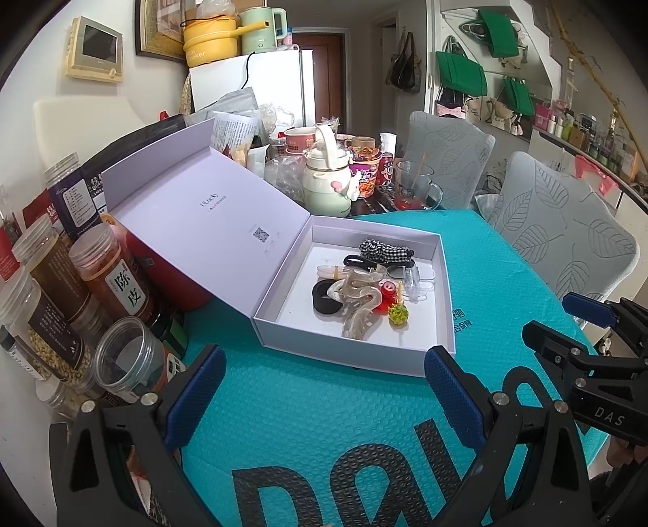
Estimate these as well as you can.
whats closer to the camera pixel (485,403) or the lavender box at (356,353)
pixel (485,403)
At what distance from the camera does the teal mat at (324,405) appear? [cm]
24.1 centimeters
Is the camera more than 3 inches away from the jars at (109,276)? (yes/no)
yes
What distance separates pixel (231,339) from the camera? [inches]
12.0 inches
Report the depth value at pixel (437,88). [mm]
1375 millimeters
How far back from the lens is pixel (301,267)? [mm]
396 millimeters
